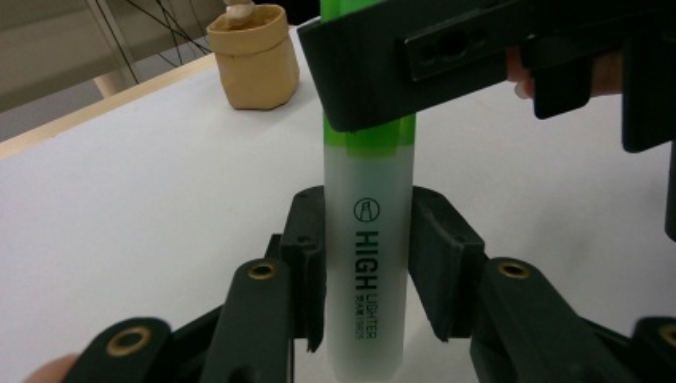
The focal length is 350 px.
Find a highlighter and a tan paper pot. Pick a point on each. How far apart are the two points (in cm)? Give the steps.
Highlighter: at (367, 264), depth ≈ 8.6 cm
Tan paper pot: at (254, 55), depth ≈ 30.0 cm
Gap across the image ≈ 15.9 cm
Depth gap = 30.0 − 8.6 = 21.4 cm
Straight-line distance = √(gap across the image² + depth gap²) = √(15.9² + 21.4²) = 26.7 cm
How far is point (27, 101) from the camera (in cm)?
127.3
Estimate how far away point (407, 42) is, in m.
0.061
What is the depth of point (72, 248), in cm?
22.9
